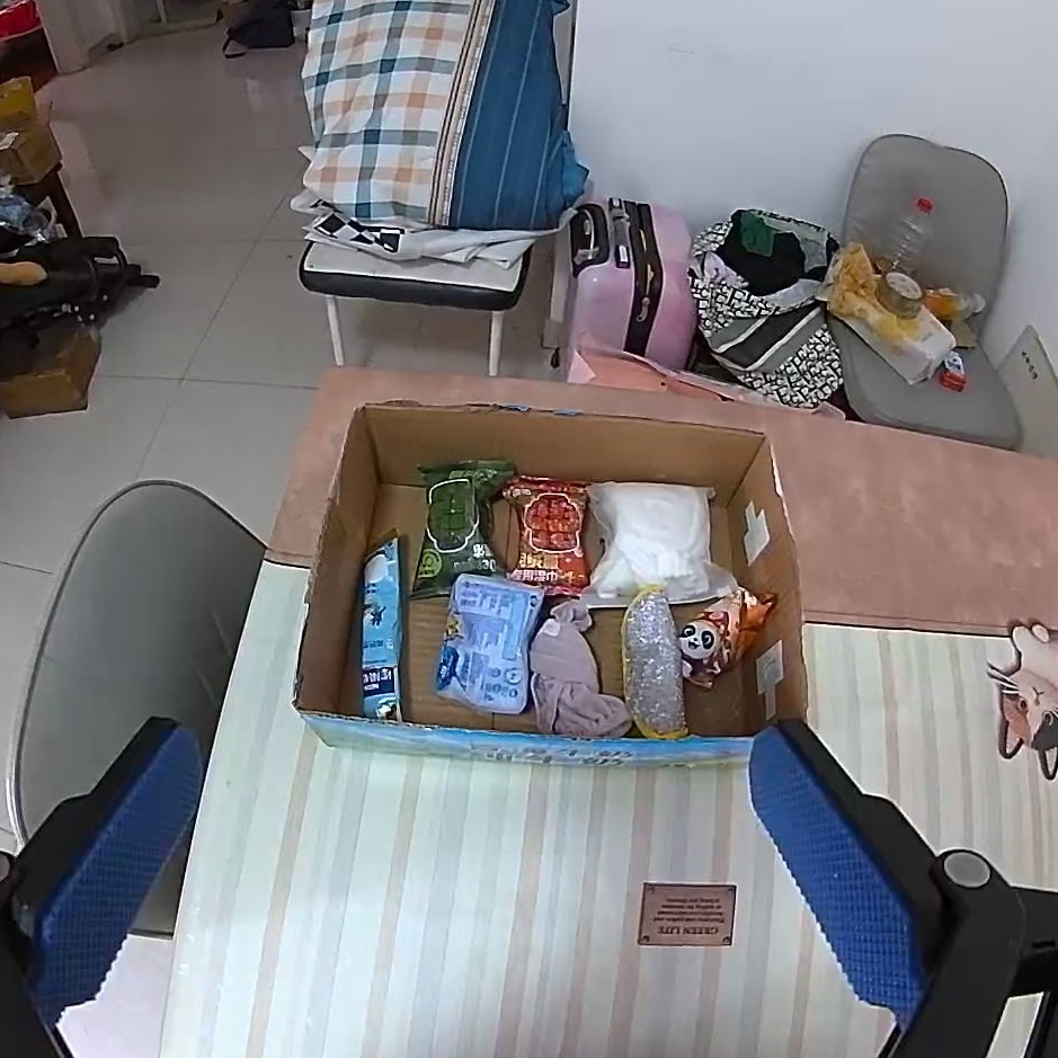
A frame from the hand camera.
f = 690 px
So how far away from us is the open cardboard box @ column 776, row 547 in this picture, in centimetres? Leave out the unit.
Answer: 48.5
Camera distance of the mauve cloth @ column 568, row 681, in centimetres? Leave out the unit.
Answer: 48.1
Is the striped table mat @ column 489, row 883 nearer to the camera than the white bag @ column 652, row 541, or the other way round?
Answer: striped table mat
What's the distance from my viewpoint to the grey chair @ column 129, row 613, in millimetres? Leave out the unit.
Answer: 480
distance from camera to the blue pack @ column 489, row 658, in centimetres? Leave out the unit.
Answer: 48.2
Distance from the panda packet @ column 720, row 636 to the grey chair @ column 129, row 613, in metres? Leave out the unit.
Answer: 0.445
